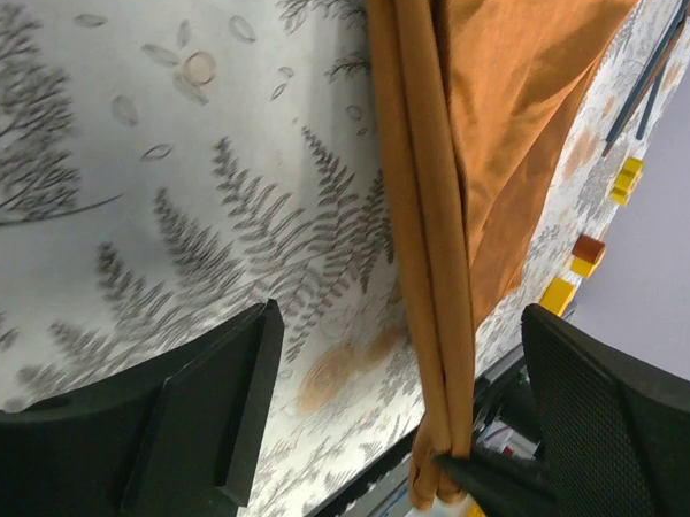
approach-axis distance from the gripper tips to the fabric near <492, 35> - 101 mm.
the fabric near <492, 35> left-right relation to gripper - Right.
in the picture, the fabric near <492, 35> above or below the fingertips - Above.
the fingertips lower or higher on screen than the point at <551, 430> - Higher.
